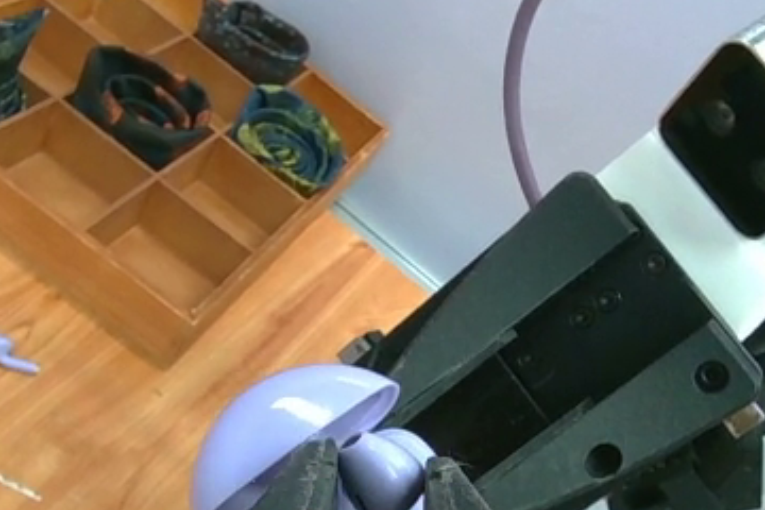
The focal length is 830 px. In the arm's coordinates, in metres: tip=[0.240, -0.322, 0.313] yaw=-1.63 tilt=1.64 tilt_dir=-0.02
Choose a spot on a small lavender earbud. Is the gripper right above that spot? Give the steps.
Small lavender earbud: at (379, 474)
Spot straight below the gripper: (376, 469)
Offset right in the image: about -0.004 m
Offset up in the image: about -0.007 m
Image right, in the arm's axes = (cos(yaw), sin(yaw)) = (cos(-1.63), sin(-1.63)) = (-0.059, -0.998)
Image up, in the arm's axes = (-sin(yaw), cos(yaw)) = (0.998, -0.059)
Move = offset right * image right + offset up * image up = -0.004 * (-0.059, -0.998) + (-0.007) * (0.998, -0.059) = (-0.007, 0.004) m
New position = tip + move = (0.240, -0.322) + (-0.007, 0.004) = (0.233, -0.318) m
Distance to move = sqrt((-0.007)^2 + 0.004^2) = 0.008 m
Lined up (within 0.02 m)? 0.008 < 0.02, so yes
